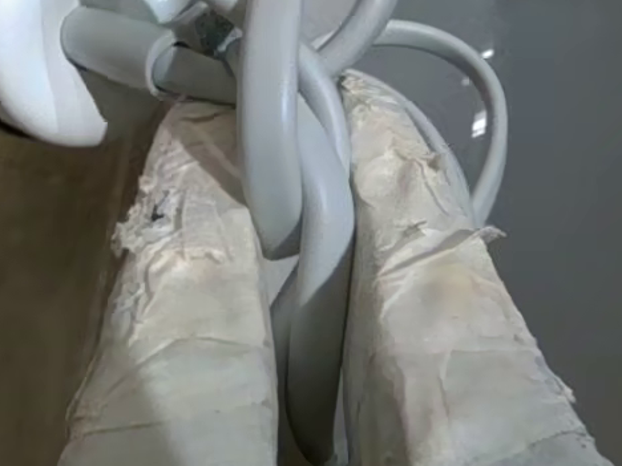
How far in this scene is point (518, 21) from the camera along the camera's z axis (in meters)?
1.073

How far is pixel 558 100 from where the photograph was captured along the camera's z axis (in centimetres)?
102.2

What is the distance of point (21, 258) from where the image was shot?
70.1 centimetres

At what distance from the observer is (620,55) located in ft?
3.270

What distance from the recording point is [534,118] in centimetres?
103.0
